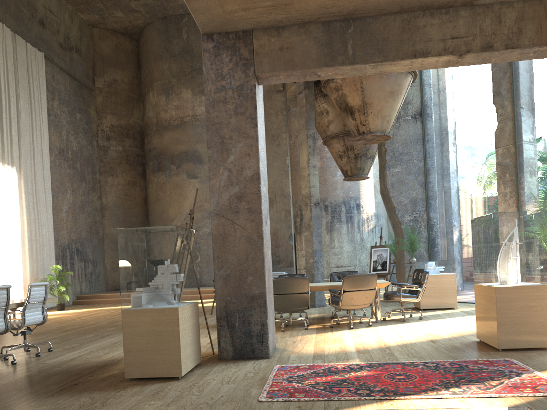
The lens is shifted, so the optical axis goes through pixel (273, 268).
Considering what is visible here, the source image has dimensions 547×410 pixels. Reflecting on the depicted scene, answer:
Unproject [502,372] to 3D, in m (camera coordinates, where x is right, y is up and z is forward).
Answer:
(2.08, -0.95, 4.27)

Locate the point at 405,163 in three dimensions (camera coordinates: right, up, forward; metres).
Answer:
(3.25, 2.60, 11.58)

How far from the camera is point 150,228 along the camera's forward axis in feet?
125

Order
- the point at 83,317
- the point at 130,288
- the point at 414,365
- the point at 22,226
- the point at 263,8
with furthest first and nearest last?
1. the point at 130,288
2. the point at 22,226
3. the point at 83,317
4. the point at 263,8
5. the point at 414,365

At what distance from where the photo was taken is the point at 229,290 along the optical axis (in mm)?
5536

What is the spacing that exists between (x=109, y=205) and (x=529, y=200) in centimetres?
2123

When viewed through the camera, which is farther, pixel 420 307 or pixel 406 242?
pixel 406 242

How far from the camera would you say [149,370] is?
4.70m

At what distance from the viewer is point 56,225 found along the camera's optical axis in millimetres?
16514

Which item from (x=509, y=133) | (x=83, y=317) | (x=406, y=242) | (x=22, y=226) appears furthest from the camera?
(x=22, y=226)

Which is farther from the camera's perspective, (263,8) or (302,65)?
(302,65)

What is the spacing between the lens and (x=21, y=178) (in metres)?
14.4

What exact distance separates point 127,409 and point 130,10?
63.8 ft

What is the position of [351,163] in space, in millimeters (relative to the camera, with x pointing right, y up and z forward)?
(2375, 3183, 14246)

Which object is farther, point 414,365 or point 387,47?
point 387,47

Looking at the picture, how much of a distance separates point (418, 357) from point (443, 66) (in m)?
3.39

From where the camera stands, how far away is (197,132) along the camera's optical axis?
1928cm

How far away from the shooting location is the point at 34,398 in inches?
167

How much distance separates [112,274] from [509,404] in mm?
18802

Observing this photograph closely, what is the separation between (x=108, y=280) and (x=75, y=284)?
8.18ft

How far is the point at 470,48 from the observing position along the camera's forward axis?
5204 mm

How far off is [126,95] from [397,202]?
47.4 feet

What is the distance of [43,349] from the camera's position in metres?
7.10
